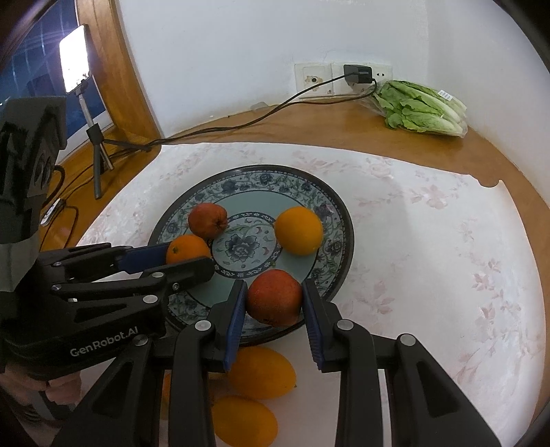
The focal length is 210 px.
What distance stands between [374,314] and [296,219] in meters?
0.086

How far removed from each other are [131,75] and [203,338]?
0.500 meters

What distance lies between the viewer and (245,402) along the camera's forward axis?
0.085m

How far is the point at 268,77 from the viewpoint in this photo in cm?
37.7

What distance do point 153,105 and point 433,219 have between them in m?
0.535

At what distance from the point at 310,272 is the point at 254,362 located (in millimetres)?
75

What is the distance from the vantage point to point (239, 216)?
196 mm

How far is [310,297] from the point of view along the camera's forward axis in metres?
0.098

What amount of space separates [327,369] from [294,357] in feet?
0.202

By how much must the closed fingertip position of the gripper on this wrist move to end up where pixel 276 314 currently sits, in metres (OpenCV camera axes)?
(0.000, 0.005, -0.028)

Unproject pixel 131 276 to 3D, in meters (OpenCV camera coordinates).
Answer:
(-0.138, 0.044, 0.169)

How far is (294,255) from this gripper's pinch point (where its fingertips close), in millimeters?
39

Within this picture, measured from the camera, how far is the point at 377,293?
0.441 ft

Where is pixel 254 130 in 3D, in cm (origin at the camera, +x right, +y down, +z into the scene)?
(-3.4, -17.5, 34.0)

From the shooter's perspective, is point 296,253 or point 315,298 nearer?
point 315,298

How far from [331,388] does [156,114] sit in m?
0.542

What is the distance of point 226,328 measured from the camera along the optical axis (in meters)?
0.076

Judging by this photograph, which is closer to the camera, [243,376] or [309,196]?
[243,376]

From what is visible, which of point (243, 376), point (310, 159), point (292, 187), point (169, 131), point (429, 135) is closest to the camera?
point (243, 376)

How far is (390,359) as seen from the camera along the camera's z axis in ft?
0.200

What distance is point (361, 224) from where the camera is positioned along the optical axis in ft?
0.571

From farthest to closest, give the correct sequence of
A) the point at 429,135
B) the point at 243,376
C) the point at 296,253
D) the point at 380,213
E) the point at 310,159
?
the point at 429,135, the point at 310,159, the point at 380,213, the point at 296,253, the point at 243,376

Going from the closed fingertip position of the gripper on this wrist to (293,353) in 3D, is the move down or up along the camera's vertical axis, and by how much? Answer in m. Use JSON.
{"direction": "down", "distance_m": 0.042}

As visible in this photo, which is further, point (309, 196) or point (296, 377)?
point (309, 196)

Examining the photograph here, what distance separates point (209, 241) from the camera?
0.596ft

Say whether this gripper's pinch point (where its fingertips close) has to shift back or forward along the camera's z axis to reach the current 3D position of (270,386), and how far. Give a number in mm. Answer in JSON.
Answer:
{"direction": "back", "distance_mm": 40}

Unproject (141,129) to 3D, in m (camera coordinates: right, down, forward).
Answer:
(-0.306, -0.234, 0.376)
